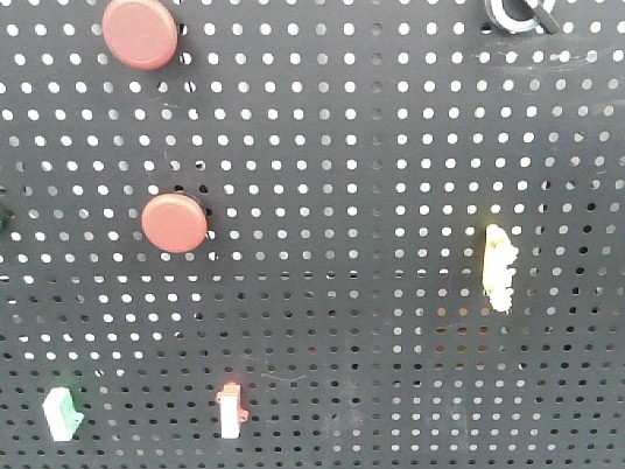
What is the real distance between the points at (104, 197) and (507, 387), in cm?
31.8
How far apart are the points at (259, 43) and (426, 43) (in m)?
0.097
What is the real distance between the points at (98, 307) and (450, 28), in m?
0.300
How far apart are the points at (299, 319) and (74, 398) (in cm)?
18.4
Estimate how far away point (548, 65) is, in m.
0.342
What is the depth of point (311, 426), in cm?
45.8
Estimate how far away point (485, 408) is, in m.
0.451
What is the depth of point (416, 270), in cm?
40.0
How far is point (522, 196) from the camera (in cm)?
37.6
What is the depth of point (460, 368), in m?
0.434
